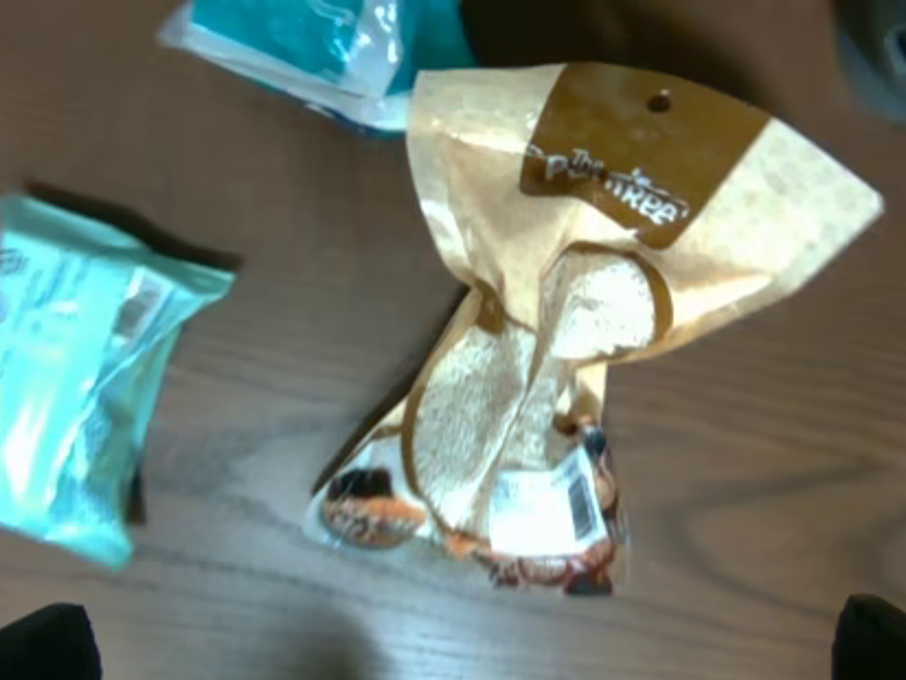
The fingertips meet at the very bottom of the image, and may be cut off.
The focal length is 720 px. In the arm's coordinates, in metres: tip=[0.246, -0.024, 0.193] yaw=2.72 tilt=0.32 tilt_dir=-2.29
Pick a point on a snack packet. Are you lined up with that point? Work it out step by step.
Snack packet: pixel (336, 51)
Where the gripper would land: (381, 403)
Error right in the picture ≈ -0.016 m
Error up in the picture ≈ 0.123 m
Picture right, in the arm's axes = (cos(yaw), sin(yaw)) = (cos(2.72), sin(2.72)) = (-0.912, 0.409)
Picture up, in the arm's axes = (-sin(yaw), cos(yaw)) = (-0.409, -0.912)
Move = error right × picture right + error up × picture up = -0.016 × (-0.912, 0.409) + 0.123 × (-0.409, -0.912) = (-0.036, -0.119) m
Target = tip + move = (0.246, -0.024) + (-0.036, -0.119) = (0.210, -0.143) m
Distance to move = √((-0.036)² + (-0.119)²) = 0.124 m
Lined up (within 0.02 m)? 0.124 ≥ 0.02, so no
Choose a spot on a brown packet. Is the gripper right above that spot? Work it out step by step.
Brown packet: pixel (639, 209)
Where the gripper would land: (381, 403)
Error right in the picture ≈ 0.094 m
Error up in the picture ≈ 0.077 m
Picture right, in the arm's axes = (cos(yaw), sin(yaw)) = (cos(2.72), sin(2.72)) = (-0.912, 0.409)
Picture up, in the arm's axes = (-sin(yaw), cos(yaw)) = (-0.409, -0.912)
Move = error right × picture right + error up × picture up = 0.094 × (-0.912, 0.409) + 0.077 × (-0.409, -0.912) = (-0.117, -0.032) m
Target = tip + move = (0.246, -0.024) + (-0.117, -0.032) = (0.129, -0.056) m
Distance to move = √((-0.117)² + (-0.032)²) = 0.121 m
Lined up (within 0.02 m)? 0.121 ≥ 0.02, so no
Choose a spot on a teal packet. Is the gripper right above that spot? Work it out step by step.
Teal packet: pixel (93, 299)
Where the gripper would land: (381, 403)
Error right in the picture ≈ -0.105 m
Error up in the picture ≈ 0.043 m
Picture right, in the arm's axes = (cos(yaw), sin(yaw)) = (cos(2.72), sin(2.72)) = (-0.912, 0.409)
Picture up, in the arm's axes = (-sin(yaw), cos(yaw)) = (-0.409, -0.912)
Move = error right × picture right + error up × picture up = -0.105 × (-0.912, 0.409) + 0.043 × (-0.409, -0.912) = (0.078, -0.082) m
Target = tip + move = (0.246, -0.024) + (0.078, -0.082) = (0.324, -0.106) m
Distance to move = √(0.078² + (-0.082)²) = 0.113 m
Lined up (within 0.02 m)? 0.113 ≥ 0.02, so no
